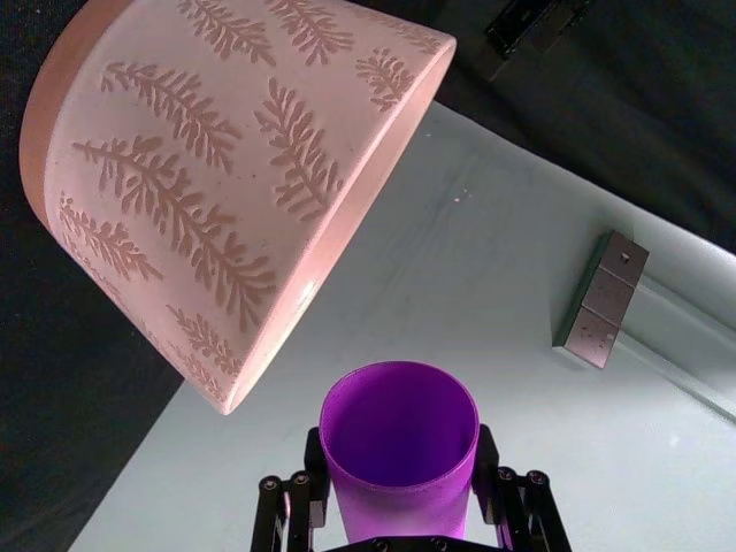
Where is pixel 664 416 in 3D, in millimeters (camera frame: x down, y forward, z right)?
(263, 841, 556)

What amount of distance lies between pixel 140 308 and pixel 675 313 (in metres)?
1.036

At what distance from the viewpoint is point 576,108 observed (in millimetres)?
817

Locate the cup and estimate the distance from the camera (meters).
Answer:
(400, 451), 0.171 meters

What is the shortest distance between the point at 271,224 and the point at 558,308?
0.861 metres

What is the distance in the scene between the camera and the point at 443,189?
0.874 meters

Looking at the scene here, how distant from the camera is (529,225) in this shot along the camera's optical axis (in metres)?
0.887

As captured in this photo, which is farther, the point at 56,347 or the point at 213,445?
the point at 213,445

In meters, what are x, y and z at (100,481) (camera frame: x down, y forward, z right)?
(0.174, 0.381, -0.227)

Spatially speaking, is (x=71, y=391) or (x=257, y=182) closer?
(x=257, y=182)

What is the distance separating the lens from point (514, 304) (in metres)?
0.845

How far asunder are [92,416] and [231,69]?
277mm

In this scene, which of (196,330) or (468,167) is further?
(468,167)

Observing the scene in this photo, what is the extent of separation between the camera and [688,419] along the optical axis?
84.6 centimetres

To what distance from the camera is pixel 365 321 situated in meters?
0.791

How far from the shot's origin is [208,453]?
2.327 ft

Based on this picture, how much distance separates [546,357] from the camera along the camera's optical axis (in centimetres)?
83.3

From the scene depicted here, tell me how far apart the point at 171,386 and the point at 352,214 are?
0.980 ft
